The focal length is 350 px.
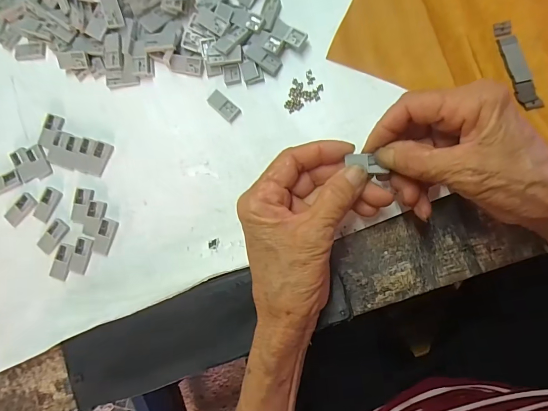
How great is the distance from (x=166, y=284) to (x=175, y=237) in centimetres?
3.6

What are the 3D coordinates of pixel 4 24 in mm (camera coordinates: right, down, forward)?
(-241, -163, 337)

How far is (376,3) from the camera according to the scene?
27.2cm

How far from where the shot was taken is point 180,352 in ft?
0.86

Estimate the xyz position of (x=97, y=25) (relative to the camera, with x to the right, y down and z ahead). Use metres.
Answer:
(-0.145, -0.149, 0.305)

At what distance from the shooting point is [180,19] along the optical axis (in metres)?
0.31

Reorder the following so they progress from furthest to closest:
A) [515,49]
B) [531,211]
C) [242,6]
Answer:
[242,6] → [515,49] → [531,211]

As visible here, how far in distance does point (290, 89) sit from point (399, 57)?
86 millimetres

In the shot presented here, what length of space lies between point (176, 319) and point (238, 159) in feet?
0.42

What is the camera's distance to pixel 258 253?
0.674 feet

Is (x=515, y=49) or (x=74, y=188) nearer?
(x=515, y=49)

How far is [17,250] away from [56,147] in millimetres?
91

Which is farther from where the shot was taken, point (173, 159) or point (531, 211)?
point (173, 159)

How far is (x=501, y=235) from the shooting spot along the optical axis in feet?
0.79

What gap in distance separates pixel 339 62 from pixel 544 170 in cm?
16.6

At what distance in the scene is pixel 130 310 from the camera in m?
0.27

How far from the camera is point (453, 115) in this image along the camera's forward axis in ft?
0.60

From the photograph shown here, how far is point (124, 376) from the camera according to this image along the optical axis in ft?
0.87

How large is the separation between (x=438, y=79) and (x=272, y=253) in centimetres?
17.8

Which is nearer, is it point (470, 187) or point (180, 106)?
point (470, 187)

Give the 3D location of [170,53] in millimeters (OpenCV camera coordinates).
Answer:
(-83, -124, 295)

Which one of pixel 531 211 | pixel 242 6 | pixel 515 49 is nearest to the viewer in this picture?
pixel 531 211

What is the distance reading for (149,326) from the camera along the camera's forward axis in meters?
0.27
